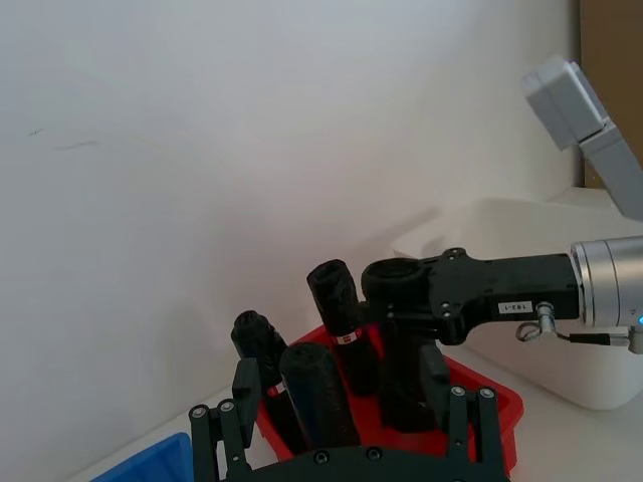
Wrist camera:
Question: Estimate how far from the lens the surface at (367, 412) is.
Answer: approximately 433mm

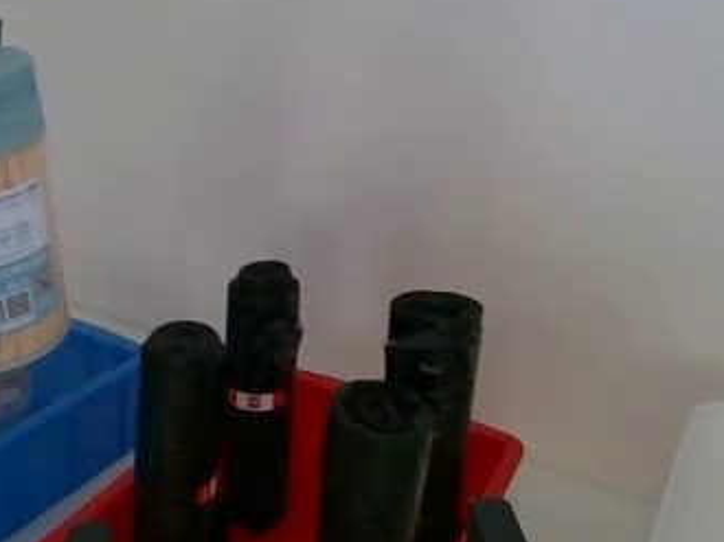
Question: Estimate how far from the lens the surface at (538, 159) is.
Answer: approximately 547mm

